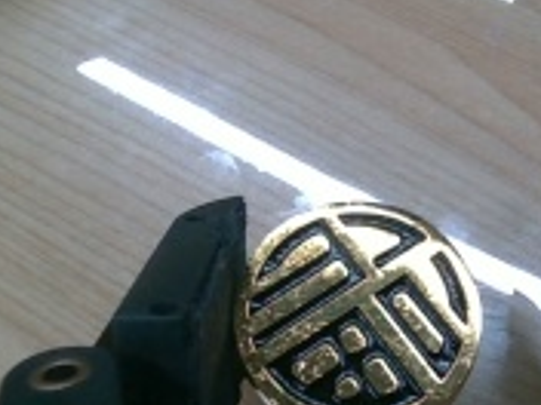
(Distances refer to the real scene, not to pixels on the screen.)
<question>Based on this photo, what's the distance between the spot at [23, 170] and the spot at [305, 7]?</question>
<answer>0.070 m.</answer>
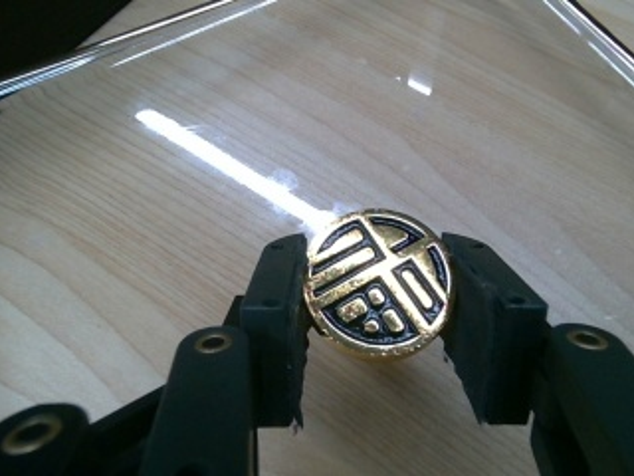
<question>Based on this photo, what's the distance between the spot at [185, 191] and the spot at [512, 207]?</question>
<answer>0.114 m.</answer>
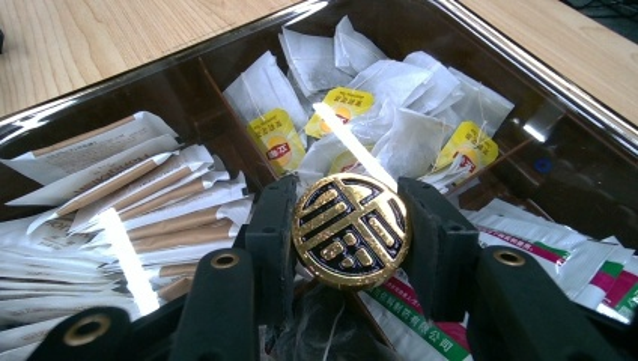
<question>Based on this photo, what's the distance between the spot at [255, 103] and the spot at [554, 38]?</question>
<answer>0.251 m.</answer>
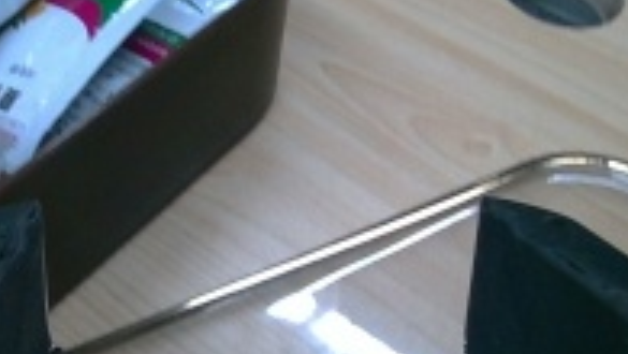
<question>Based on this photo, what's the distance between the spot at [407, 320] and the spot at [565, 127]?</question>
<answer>0.099 m.</answer>
